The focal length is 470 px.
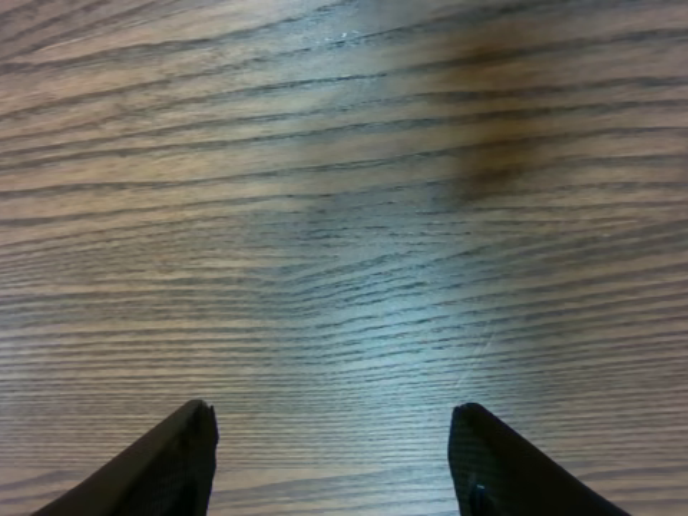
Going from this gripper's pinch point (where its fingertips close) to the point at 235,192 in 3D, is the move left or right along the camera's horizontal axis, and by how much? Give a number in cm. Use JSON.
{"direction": "left", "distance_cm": 2.8}

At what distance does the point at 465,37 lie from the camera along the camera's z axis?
0.11 metres

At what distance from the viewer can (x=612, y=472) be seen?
163 mm

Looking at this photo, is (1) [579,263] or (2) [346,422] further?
(2) [346,422]

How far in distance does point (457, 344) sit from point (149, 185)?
4.16 inches

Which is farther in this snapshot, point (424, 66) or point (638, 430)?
point (638, 430)

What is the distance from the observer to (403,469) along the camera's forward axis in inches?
6.96

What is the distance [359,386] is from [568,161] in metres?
0.10

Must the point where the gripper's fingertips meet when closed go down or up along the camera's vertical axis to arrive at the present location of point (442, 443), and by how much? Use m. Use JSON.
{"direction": "down", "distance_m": 0.032}

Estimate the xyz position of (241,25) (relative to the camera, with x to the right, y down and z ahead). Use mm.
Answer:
(-25, -57, 112)

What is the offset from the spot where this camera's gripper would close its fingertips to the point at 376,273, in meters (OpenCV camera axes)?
(0.012, -0.030, 0.044)

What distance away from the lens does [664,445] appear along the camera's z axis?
0.505 feet

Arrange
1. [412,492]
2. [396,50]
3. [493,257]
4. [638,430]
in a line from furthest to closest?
[412,492] > [638,430] > [493,257] > [396,50]

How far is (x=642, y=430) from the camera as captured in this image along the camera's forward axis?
0.500 ft

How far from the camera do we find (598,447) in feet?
0.52

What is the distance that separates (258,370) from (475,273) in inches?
3.22

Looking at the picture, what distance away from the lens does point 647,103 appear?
0.11m

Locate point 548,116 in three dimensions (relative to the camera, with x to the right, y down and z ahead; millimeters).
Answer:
(49, -34, 112)

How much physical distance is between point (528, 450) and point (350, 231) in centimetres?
7.7

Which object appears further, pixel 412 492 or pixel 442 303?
pixel 412 492

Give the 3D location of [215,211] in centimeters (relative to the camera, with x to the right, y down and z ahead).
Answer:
(-3.8, -1.4, 13.7)

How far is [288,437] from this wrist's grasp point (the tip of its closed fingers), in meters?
0.09

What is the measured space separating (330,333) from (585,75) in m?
0.10

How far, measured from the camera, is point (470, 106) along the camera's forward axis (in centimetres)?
11.4

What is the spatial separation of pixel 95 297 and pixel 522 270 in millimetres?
140

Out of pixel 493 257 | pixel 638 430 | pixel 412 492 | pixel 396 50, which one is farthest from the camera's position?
pixel 412 492

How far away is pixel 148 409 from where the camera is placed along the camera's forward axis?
0.596ft
